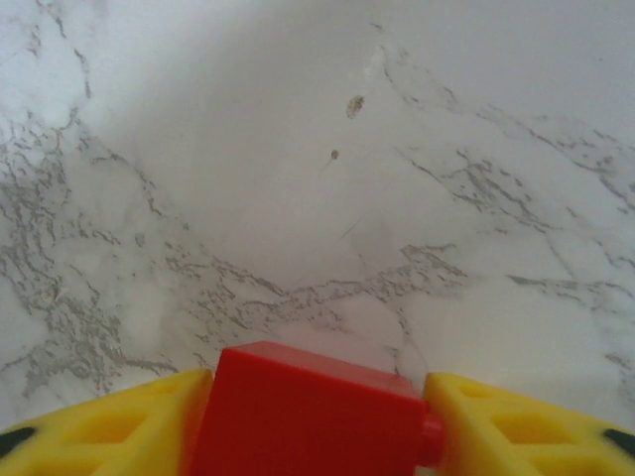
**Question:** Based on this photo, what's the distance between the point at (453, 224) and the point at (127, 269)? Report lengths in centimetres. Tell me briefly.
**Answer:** The distance is about 9.2 cm.

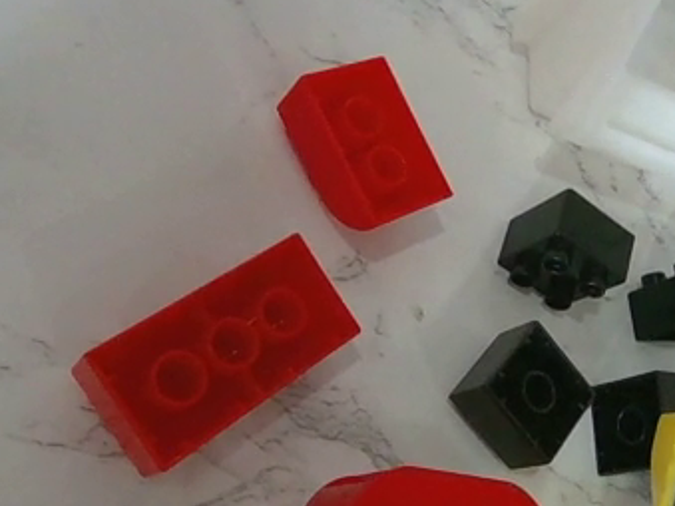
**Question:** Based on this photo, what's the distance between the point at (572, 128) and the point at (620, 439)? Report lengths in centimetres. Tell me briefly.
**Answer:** The distance is about 10.7 cm.

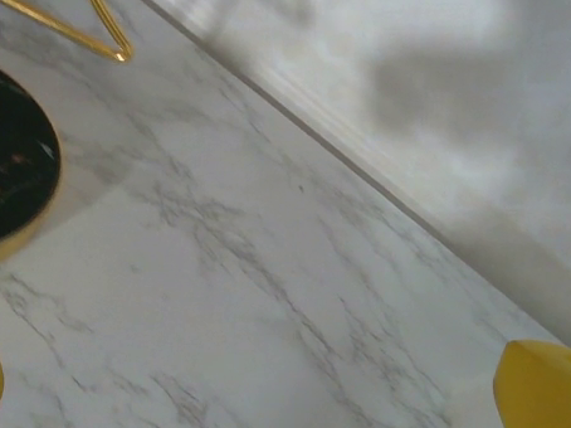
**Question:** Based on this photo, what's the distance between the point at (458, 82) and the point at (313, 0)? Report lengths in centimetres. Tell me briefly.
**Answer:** The distance is about 15.9 cm.

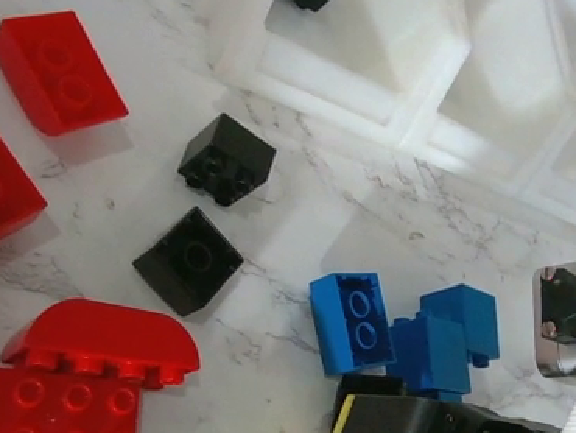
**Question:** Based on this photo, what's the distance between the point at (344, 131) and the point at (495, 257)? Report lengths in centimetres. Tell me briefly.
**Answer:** The distance is about 15.2 cm.

